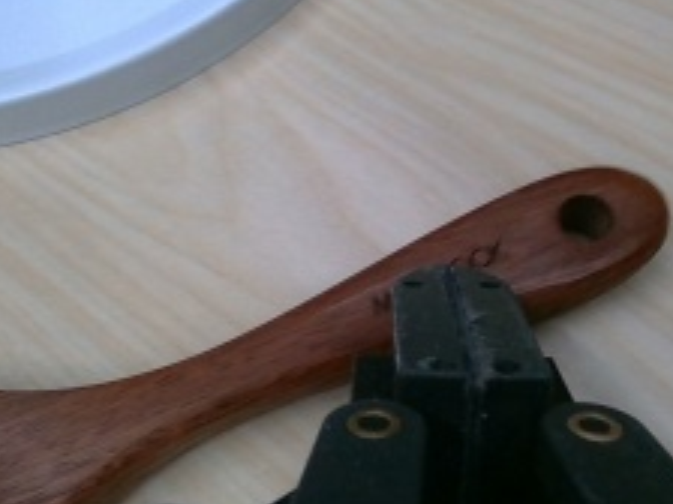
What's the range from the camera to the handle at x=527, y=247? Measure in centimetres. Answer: 10.0 cm.
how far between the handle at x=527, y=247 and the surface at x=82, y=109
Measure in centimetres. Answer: 10.5 cm.
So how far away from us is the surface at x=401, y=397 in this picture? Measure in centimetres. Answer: 7.4 cm.
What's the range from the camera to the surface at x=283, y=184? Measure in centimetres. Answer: 14.0 cm.
